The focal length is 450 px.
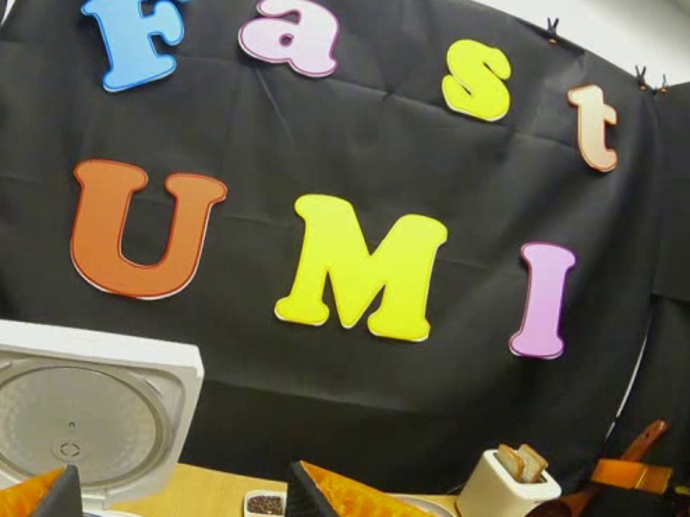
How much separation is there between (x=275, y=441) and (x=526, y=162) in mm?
875

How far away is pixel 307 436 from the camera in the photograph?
34.13 inches

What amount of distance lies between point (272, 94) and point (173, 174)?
0.941 ft

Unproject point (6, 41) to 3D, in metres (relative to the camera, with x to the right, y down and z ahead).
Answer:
(-0.709, -0.598, 0.679)

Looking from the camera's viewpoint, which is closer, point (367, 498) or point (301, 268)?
point (367, 498)

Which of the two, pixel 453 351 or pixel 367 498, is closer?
pixel 367 498

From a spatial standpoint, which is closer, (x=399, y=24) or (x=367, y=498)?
(x=367, y=498)

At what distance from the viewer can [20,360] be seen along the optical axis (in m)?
0.282

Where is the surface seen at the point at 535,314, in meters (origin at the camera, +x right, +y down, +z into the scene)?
(0.440, 0.130, 0.934)

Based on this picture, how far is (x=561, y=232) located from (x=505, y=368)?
0.363 m

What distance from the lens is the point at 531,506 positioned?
0.578 metres

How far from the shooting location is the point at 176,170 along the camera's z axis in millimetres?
831

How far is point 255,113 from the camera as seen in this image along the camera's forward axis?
86.8 centimetres

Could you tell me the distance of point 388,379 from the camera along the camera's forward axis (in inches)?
35.78

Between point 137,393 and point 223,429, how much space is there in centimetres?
55.0

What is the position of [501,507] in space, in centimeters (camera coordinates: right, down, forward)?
(30.6, 45.5, 61.7)

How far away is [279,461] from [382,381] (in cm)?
29.3

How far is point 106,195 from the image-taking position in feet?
2.588

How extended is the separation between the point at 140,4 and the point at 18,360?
95.9 cm

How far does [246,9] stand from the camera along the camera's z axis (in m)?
0.861

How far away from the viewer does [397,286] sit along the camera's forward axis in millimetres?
915
